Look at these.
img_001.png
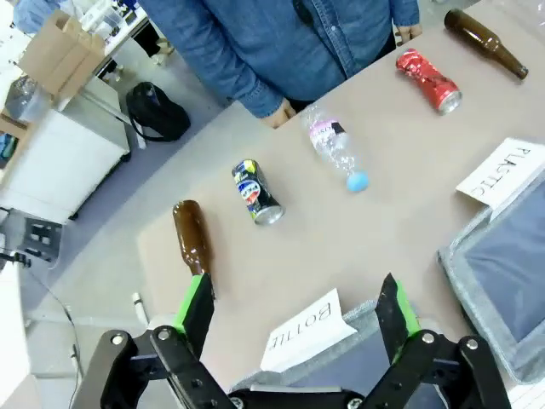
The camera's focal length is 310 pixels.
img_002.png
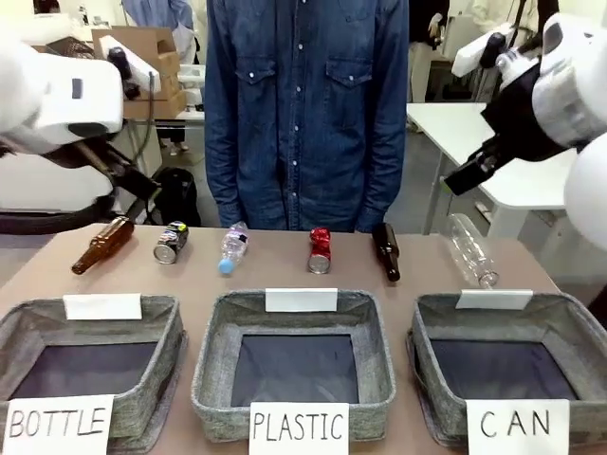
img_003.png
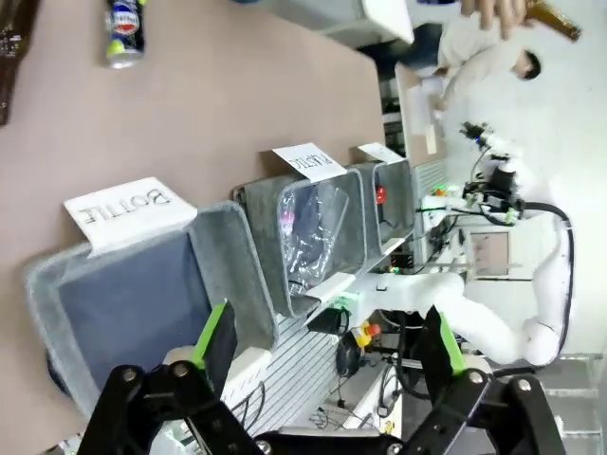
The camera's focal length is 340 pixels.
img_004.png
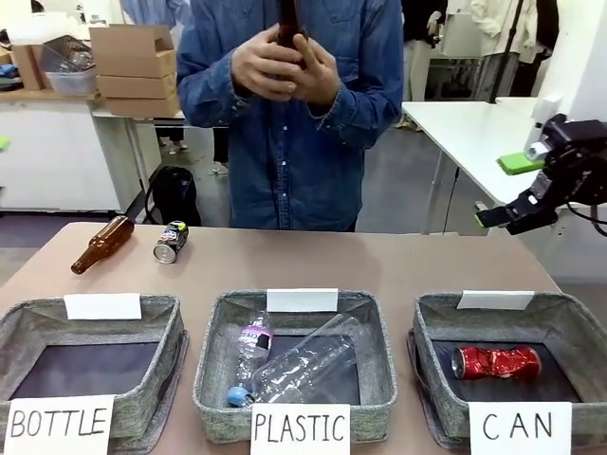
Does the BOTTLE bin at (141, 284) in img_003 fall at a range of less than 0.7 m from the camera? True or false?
true

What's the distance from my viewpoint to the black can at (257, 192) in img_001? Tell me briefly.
It's about 0.439 m away.

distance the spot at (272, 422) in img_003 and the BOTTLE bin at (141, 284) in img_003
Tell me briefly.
Around 0.580 m.

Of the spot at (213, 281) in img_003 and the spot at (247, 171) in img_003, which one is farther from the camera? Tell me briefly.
The spot at (247, 171) in img_003, I'd say.

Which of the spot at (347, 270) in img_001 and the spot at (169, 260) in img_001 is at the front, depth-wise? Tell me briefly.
The spot at (347, 270) in img_001 is the nearer one.

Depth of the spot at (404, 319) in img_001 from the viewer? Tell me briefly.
I'd estimate 0.102 m.

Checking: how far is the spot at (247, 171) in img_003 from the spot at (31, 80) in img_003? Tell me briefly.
0.391 m

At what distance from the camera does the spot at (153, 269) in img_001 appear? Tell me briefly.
It's 0.499 m away.

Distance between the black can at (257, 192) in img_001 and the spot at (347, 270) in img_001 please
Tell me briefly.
Estimated: 0.166 m.

